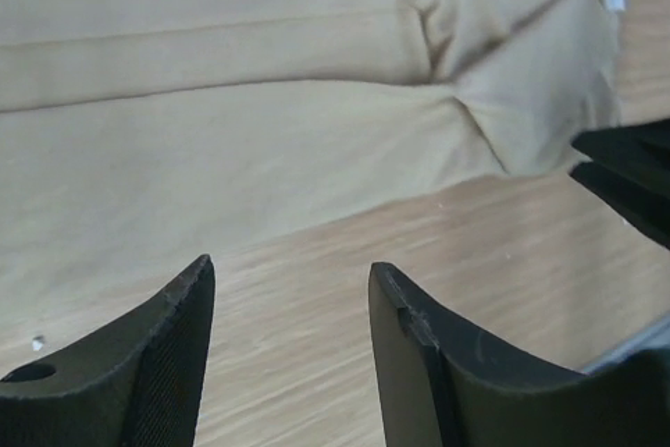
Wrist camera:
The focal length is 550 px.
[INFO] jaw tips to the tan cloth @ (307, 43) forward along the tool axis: 18.4 cm.
